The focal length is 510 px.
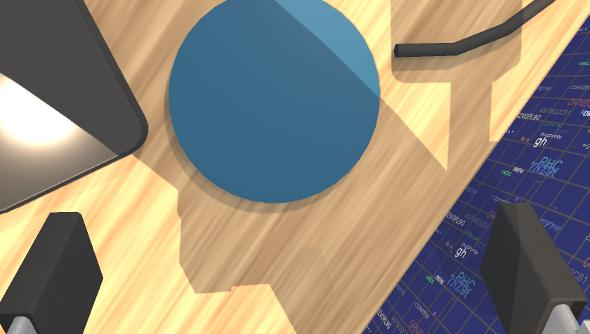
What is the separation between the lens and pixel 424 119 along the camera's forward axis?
22.8 centimetres

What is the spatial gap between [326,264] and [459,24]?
0.122m

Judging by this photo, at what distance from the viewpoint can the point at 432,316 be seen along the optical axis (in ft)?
2.037

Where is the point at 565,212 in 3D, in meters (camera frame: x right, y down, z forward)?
(0.284, 0.048, 0.531)

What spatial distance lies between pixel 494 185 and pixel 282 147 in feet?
1.722

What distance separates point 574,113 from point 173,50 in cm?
56.1

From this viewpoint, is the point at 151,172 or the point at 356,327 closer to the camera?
the point at 151,172

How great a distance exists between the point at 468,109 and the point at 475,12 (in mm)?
42

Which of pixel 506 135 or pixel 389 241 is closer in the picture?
pixel 389 241

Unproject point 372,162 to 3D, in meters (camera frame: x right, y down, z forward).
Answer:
(0.035, -0.002, 0.227)

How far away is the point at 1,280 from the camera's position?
21.1cm

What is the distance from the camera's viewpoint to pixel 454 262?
0.645 m

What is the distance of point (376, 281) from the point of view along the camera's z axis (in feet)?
0.780

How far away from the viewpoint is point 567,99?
2.095 ft

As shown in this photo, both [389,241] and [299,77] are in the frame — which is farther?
[389,241]

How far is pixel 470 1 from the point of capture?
0.222 meters

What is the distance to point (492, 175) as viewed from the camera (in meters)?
0.685
